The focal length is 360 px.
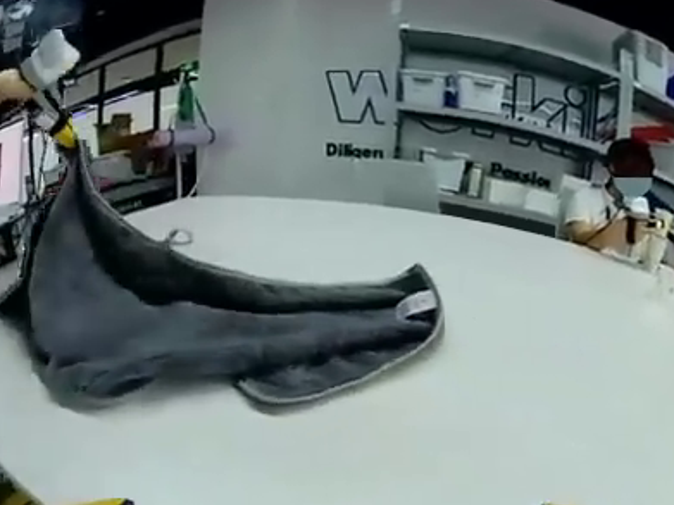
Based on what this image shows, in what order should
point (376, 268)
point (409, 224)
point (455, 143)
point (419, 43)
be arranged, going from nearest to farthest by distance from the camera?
point (376, 268)
point (409, 224)
point (419, 43)
point (455, 143)

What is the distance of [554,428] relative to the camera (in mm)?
246

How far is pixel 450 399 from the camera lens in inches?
11.32

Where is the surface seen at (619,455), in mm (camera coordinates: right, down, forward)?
(248, 157, 204)

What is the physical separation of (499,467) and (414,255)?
1.692 ft

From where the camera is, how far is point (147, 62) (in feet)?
11.777

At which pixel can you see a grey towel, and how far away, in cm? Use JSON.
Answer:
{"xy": [197, 331], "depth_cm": 34.9}

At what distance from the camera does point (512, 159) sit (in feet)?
8.613

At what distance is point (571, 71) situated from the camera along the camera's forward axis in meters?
2.073

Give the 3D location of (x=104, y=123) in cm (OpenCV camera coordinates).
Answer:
(-199.0, -125.9, 258.1)

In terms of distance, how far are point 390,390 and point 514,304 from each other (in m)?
0.313

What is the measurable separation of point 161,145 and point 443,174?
6.454ft

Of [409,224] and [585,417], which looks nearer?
[585,417]

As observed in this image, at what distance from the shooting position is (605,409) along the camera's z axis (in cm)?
26.6

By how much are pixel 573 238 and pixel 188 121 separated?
261.1 cm

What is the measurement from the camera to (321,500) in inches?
7.26

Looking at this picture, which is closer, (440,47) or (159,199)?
(440,47)

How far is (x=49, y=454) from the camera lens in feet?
0.602
